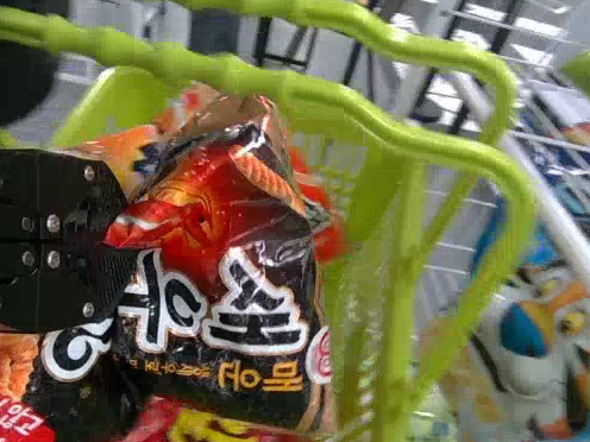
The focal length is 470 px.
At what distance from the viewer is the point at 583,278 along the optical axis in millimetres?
203

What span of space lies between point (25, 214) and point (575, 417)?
0.389 m

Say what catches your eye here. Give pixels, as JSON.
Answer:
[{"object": "black-and-red snack bag", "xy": [245, 212]}]

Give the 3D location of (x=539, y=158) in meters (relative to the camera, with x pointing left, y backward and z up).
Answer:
(-0.227, -0.437, 0.058)

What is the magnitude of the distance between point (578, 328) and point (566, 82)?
23.2 centimetres

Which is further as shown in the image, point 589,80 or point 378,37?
point 589,80

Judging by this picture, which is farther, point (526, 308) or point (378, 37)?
point (526, 308)

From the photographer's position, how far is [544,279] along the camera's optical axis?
401mm

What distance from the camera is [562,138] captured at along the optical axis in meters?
0.436

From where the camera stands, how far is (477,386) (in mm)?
420

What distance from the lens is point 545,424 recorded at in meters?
0.360

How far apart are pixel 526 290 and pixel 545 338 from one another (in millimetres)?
47

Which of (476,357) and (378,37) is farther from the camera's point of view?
(476,357)

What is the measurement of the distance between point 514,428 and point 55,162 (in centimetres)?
39.6

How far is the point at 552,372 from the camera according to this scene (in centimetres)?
36.5

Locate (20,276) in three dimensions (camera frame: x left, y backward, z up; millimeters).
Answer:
(69, -116, -14)

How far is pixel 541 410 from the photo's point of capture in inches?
14.27

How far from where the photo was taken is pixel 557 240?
22.3 cm
